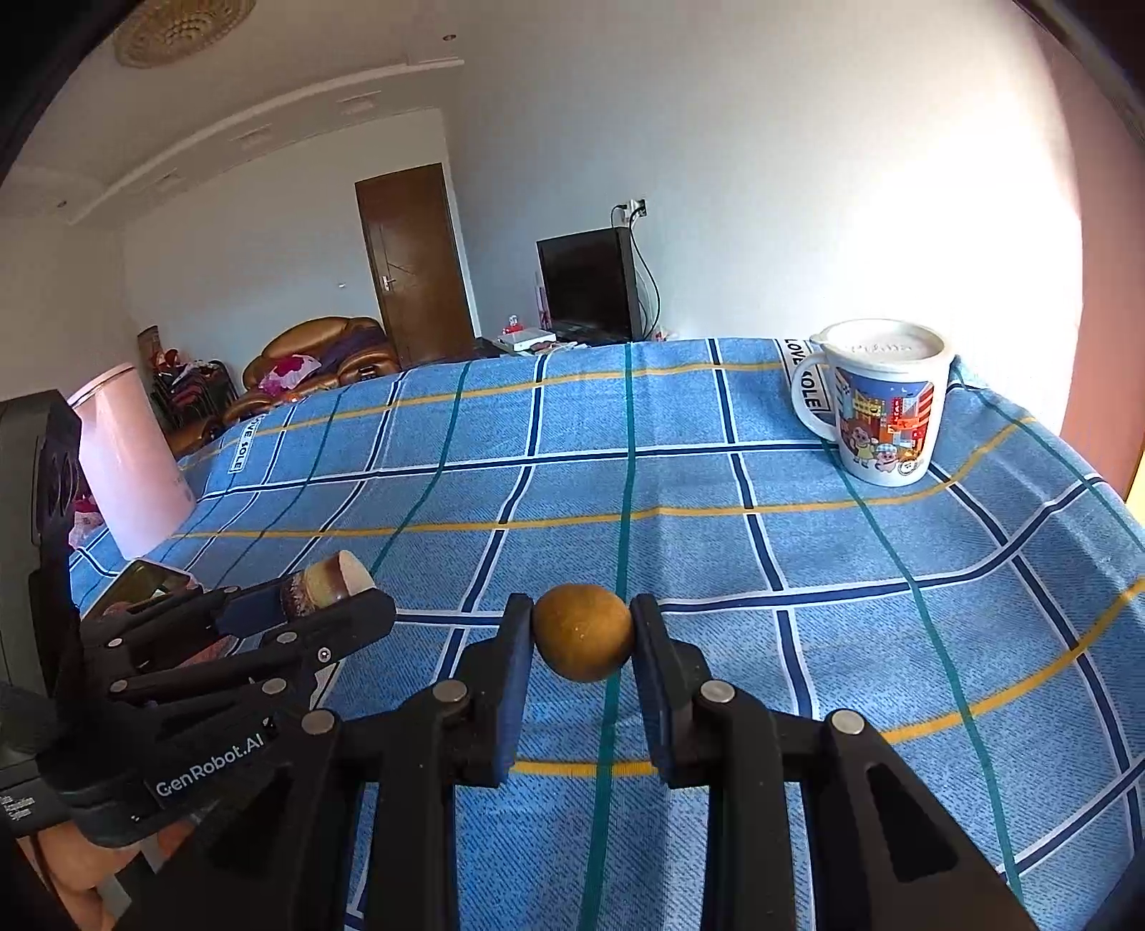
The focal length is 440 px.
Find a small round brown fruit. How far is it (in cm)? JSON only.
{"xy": [582, 628], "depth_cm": 10.2}
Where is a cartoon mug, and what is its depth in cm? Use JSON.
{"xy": [888, 367], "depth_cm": 20.0}
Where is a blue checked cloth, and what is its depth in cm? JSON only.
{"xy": [665, 470], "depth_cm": 30.6}
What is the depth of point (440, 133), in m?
3.092
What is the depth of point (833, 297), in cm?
90.0
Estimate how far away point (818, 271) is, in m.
0.905
